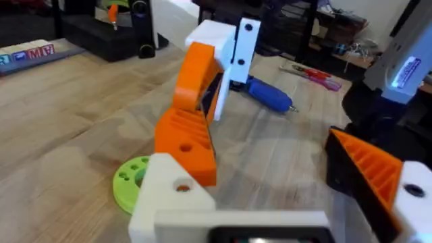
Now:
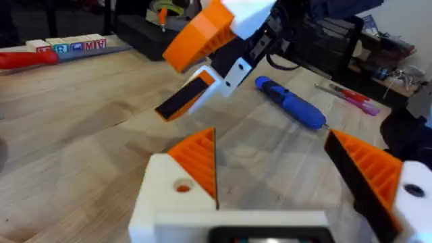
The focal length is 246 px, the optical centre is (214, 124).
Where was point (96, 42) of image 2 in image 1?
[42, 48]
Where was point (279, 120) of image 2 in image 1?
[248, 108]
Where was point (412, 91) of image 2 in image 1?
[368, 62]
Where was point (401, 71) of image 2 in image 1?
[357, 45]
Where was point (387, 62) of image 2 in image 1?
[344, 37]
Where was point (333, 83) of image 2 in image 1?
[296, 64]
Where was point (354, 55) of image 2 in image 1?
[312, 33]
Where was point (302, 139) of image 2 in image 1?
[272, 123]
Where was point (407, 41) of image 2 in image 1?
[359, 15]
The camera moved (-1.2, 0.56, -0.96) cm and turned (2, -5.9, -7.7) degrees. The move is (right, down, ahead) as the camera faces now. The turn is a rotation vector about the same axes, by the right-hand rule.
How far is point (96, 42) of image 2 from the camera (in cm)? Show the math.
Same point in image 1: (42, 48)
Lens distortion: small
Without the rotation = (42, 48) rotated by (-2, 5.9, 7.7) degrees = (89, 42)
Parallax in x = 89 - 96 = -7 px, too small to triangulate
Estimated depth: about 57.1 cm
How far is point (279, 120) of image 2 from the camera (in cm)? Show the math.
Same point in image 1: (248, 108)
Lens distortion: small
Without the rotation = (248, 108) rotated by (-2, 5.9, 7.7) degrees = (275, 123)
Parallax in x = 275 - 279 = -4 px, too small to triangulate
Estimated depth: about 56.3 cm
